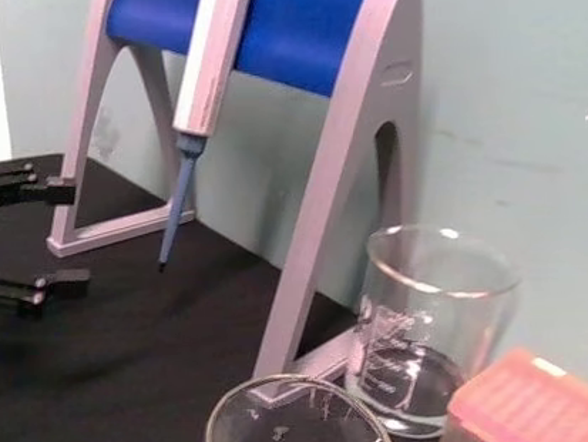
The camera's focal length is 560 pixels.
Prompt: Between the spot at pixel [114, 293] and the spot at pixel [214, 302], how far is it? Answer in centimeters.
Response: It comes to 8.8 cm.

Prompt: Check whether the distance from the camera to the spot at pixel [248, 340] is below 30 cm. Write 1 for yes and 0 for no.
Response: 0

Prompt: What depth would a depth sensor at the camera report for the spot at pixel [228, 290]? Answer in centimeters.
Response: Maybe 51.0 cm.

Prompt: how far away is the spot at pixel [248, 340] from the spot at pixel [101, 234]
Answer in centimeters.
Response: About 20.9 cm, straight-line.

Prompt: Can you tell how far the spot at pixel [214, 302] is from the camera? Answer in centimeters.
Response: Its depth is about 48.6 cm.

